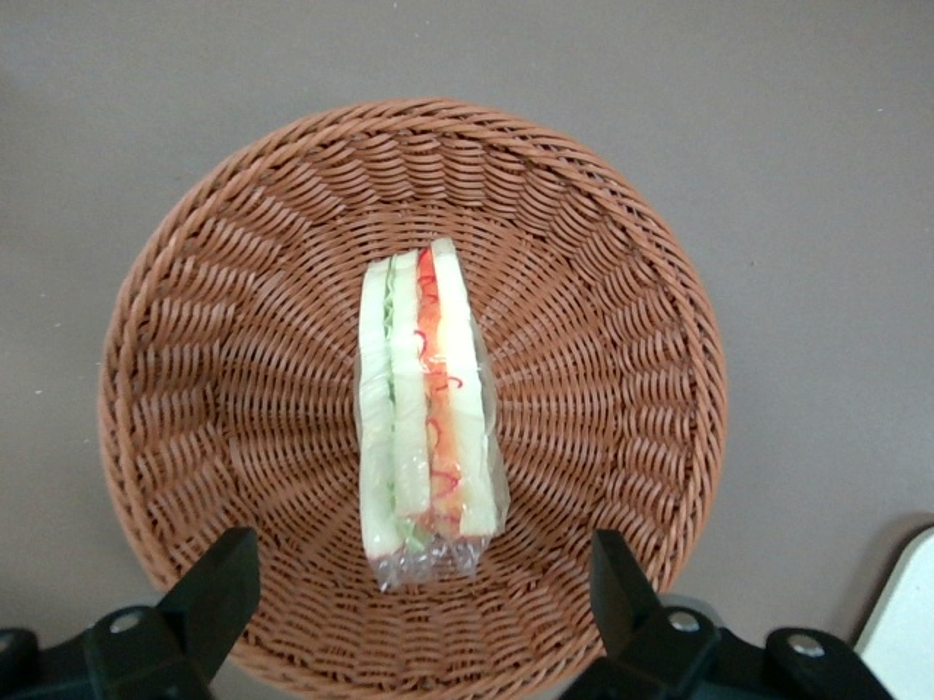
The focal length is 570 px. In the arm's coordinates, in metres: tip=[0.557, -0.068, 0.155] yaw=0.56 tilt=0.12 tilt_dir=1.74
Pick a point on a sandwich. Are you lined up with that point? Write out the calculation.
Sandwich: pixel (423, 409)
Where the gripper would land: (430, 506)
Offset right in the picture ~ -0.002 m
Offset up in the picture ~ 0.031 m
Picture right, in the arm's axes = (cos(yaw), sin(yaw)) = (cos(0.56), sin(0.56)) = (0.847, 0.531)
Picture up, in the arm's axes = (-sin(yaw), cos(yaw)) = (-0.531, 0.847)
Move = offset right * picture right + offset up * picture up = -0.002 * (0.847, 0.531) + 0.031 * (-0.531, 0.847) = (-0.018, 0.025) m
New position = tip + move = (0.557, -0.068) + (-0.018, 0.025) = (0.539, -0.043) m
Distance to move = sqrt((-0.018)**2 + 0.025**2) = 0.031 m
Lined up (within 0.02 m)? 0.031 >= 0.02, so no
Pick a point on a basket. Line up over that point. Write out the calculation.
Basket: pixel (219, 365)
Where the gripper would land: (430, 506)
Offset right in the picture ~ -0.114 m
Offset up in the picture ~ 0.043 m
Picture right, in the arm's axes = (cos(yaw), sin(yaw)) = (cos(0.56), sin(0.56)) = (0.847, 0.531)
Picture up, in the arm's axes = (-sin(yaw), cos(yaw)) = (-0.531, 0.847)
Move = offset right * picture right + offset up * picture up = -0.114 * (0.847, 0.531) + 0.043 * (-0.531, 0.847) = (-0.119, -0.024) m
New position = tip + move = (0.557, -0.068) + (-0.119, -0.024) = (0.438, -0.092) m
Distance to move = sqrt((-0.119)**2 + (-0.024)**2) = 0.121 m
Lined up to begin with (within 0.02 m)? 0.121 >= 0.02, so no
